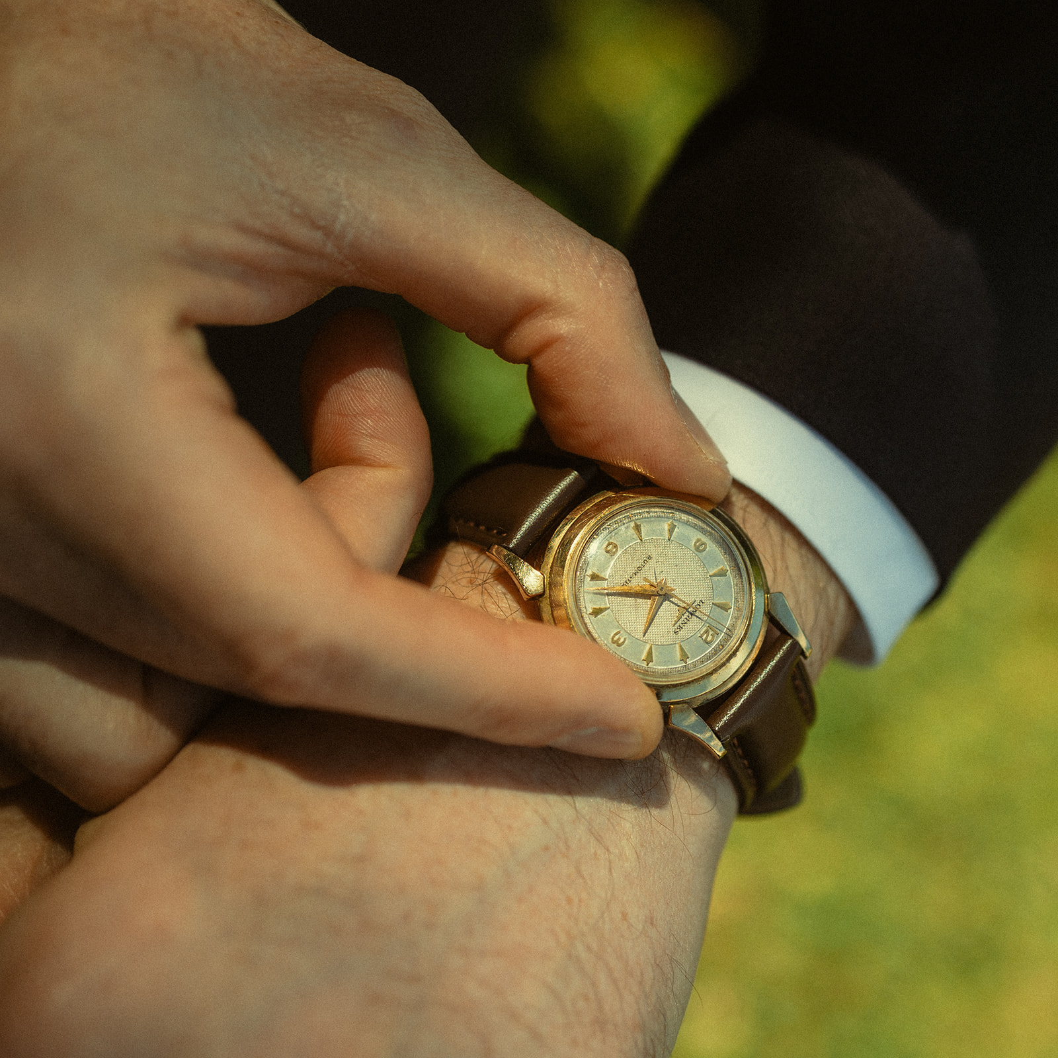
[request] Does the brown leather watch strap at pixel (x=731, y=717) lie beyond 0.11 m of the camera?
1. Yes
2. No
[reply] 1
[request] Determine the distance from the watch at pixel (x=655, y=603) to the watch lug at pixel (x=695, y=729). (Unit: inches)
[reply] 0.7 in
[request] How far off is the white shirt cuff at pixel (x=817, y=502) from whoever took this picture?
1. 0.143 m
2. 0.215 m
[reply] 2
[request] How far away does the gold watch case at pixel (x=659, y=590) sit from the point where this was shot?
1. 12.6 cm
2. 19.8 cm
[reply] 2
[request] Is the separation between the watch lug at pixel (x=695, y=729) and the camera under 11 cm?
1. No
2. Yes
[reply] 1
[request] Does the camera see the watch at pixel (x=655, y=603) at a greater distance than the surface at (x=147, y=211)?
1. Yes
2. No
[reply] 1
